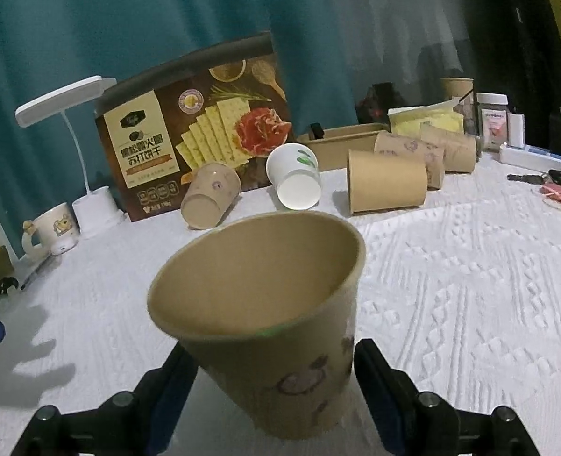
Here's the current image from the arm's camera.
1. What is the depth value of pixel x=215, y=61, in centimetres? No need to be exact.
39 centimetres
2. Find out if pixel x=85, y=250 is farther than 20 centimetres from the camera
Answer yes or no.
yes
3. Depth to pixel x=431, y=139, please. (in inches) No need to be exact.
13 inches
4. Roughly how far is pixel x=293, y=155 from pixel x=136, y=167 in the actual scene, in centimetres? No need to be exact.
29 centimetres
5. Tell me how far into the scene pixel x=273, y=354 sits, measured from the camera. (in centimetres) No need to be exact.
7 centimetres
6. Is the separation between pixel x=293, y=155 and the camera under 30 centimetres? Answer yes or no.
no
